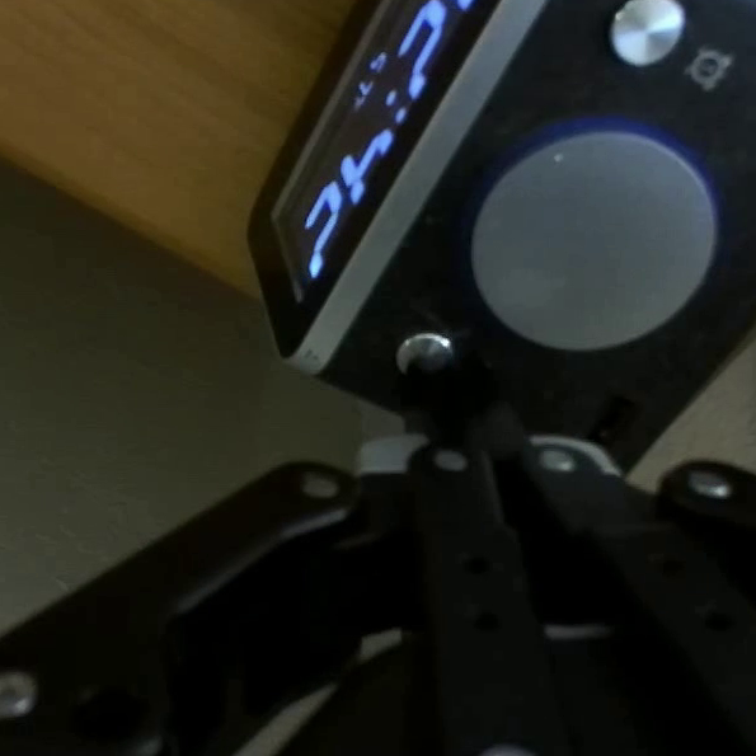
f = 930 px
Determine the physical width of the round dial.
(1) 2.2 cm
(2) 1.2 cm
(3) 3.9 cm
3
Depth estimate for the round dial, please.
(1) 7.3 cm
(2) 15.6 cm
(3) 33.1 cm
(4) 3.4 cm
2
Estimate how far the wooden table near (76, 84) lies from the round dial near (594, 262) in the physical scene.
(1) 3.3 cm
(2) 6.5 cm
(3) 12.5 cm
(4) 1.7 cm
3
